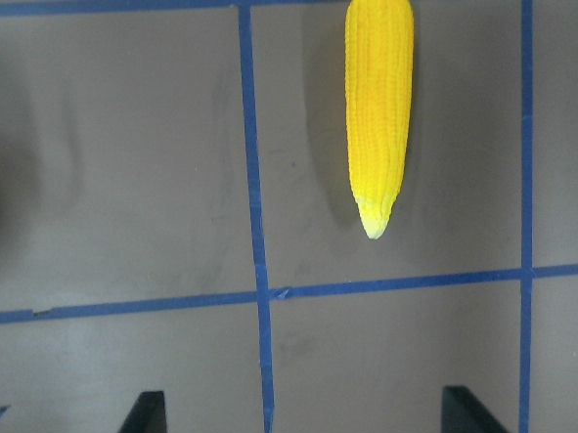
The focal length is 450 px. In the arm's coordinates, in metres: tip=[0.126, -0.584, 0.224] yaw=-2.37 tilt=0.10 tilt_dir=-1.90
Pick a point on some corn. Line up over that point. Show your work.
Corn: pixel (378, 24)
Going straight down, the gripper lands at: (260, 288)
Error right in the picture ≈ 0.086 m
Error up in the picture ≈ 0.197 m
Picture right, in the arm's axes = (cos(yaw), sin(yaw)) = (cos(-2.37), sin(-2.37)) = (-0.717, -0.697)
Picture up, in the arm's axes = (-sin(yaw), cos(yaw)) = (0.697, -0.717)
Move = error right × picture right + error up × picture up = 0.086 × (-0.717, -0.697) + 0.197 × (0.697, -0.717) = (0.076, -0.201) m
Target = tip + move = (0.126, -0.584) + (0.076, -0.201) = (0.202, -0.785) m
Distance to move = √(0.076² + (-0.201)²) = 0.215 m
Lined up to begin with (within 0.02 m)? 0.215 ≥ 0.02, so no
